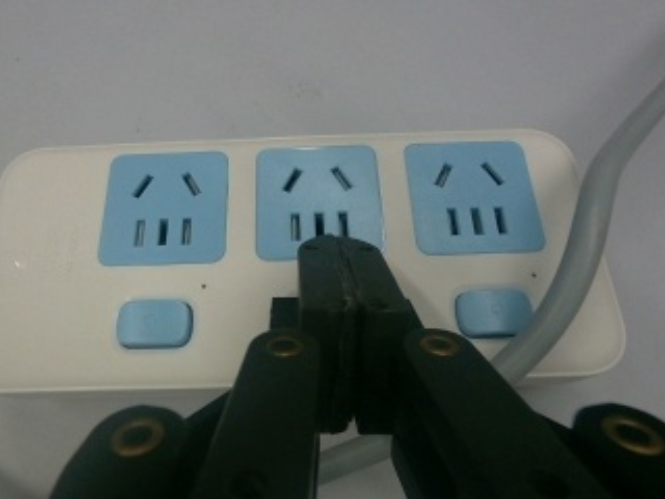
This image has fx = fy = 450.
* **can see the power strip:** 1
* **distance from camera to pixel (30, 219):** 11.6 cm
